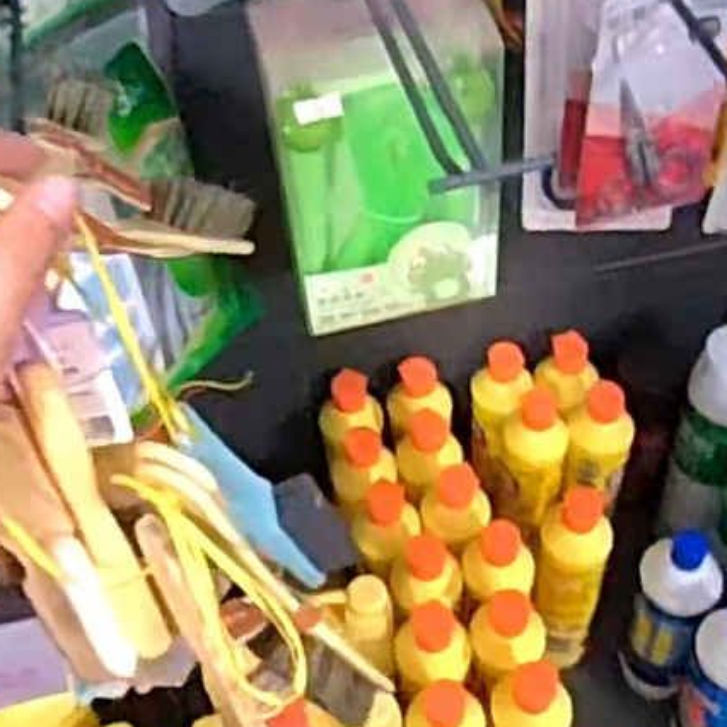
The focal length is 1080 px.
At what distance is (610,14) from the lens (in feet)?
1.594

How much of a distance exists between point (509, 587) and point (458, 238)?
0.294 meters

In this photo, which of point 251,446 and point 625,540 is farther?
point 625,540

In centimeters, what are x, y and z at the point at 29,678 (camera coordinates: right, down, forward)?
(-15.9, 14.9, 53.0)

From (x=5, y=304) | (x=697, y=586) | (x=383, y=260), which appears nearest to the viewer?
(x=5, y=304)

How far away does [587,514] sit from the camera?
809 mm

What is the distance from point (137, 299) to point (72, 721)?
0.324 metres

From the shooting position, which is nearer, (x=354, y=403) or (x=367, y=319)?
(x=367, y=319)

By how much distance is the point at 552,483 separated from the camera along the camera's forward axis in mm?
898

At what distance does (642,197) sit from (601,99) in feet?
0.291

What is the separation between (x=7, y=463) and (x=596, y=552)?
524 millimetres

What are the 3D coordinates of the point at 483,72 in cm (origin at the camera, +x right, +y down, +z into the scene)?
(5.9, -14.3, 52.3)

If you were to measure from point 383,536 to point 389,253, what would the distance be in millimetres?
298

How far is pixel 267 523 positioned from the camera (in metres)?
0.561

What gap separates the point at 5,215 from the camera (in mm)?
307

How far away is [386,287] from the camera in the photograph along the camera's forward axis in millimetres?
597

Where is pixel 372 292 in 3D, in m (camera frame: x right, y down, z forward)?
(0.005, -0.040, 0.597)

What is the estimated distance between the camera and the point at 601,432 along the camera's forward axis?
2.893 feet

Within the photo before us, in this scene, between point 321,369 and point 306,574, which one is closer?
point 306,574

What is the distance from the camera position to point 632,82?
1.691ft

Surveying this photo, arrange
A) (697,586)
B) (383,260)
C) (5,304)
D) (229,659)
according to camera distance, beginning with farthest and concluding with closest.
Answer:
1. (697,586)
2. (383,260)
3. (229,659)
4. (5,304)

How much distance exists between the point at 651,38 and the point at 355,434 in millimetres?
445

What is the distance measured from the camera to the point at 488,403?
0.915m
